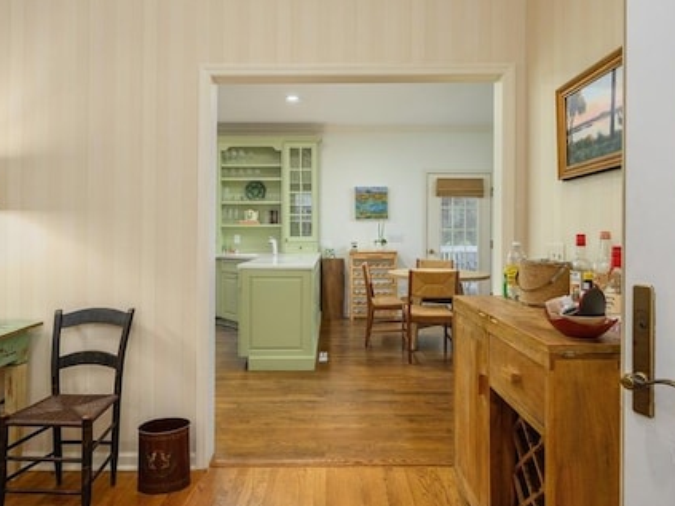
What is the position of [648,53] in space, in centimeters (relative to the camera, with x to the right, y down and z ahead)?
(65, -42, 104)

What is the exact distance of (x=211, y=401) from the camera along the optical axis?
9.09 ft

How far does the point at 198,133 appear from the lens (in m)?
2.63

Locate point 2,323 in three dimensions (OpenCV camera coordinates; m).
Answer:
(-1.71, 0.36, 2.60)

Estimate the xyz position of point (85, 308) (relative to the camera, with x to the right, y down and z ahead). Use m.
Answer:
(-1.32, 0.29, 2.67)

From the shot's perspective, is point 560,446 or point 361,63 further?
point 361,63

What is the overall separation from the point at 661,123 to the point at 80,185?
2.59 meters

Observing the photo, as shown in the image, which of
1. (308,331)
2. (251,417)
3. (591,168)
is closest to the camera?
(591,168)

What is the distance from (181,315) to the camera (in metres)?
2.68

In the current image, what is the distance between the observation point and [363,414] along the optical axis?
348cm

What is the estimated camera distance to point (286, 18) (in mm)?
2606

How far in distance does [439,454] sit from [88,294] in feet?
6.88

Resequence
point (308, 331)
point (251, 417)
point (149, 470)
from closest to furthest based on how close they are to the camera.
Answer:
1. point (149, 470)
2. point (251, 417)
3. point (308, 331)

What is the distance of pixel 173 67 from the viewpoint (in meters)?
2.62

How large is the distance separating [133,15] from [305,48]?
0.92 meters

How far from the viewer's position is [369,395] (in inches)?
152

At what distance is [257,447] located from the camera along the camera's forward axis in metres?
2.96

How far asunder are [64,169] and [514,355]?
2.38 meters

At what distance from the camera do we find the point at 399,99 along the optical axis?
18.3 ft

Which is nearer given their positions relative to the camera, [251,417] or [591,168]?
[591,168]

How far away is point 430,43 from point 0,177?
7.76ft

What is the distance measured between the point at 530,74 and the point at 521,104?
16cm

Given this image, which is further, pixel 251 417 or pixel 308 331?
pixel 308 331
